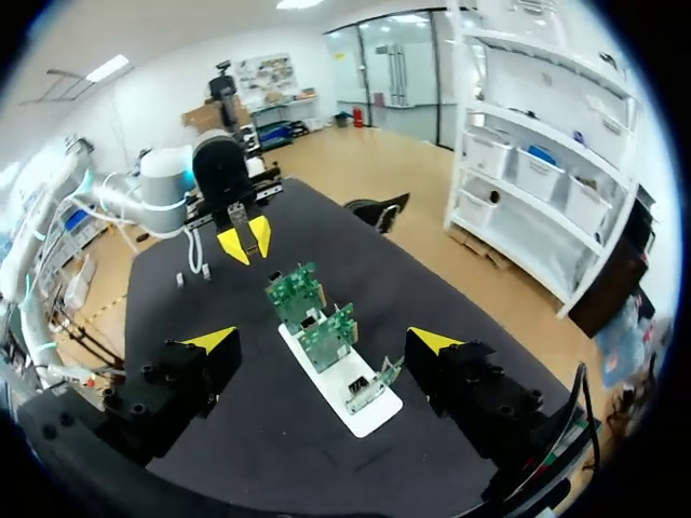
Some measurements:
So how far is the surface at x=267, y=370 from the surface at x=510, y=195? 1887 millimetres
Am I right that the surface at x=507, y=283 is closer to the camera than the surface at x=344, y=158, or not? Yes or no? yes
Estimate how far from the lens the surface at x=267, y=370 is. 315 millimetres
As seen in the photo, which lies farther from the camera: the surface at x=145, y=199 or the surface at x=449, y=353? the surface at x=145, y=199
How far is the surface at x=363, y=212 from where the picture was taken? 962 millimetres
Give me the depth of the surface at x=510, y=195. 1314 millimetres
